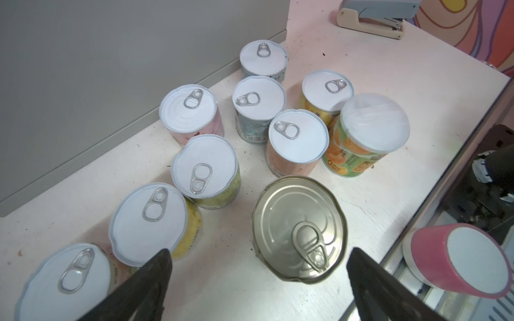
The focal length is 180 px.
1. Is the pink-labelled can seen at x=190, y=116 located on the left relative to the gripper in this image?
yes
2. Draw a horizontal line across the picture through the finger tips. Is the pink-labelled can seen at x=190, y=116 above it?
Yes.
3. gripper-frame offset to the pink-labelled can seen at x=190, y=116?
It's 0.086 m to the left, 0.028 m up and 0.171 m forward.
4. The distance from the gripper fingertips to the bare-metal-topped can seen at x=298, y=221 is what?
The gap is 0.055 m.
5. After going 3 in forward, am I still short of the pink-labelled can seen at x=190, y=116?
yes
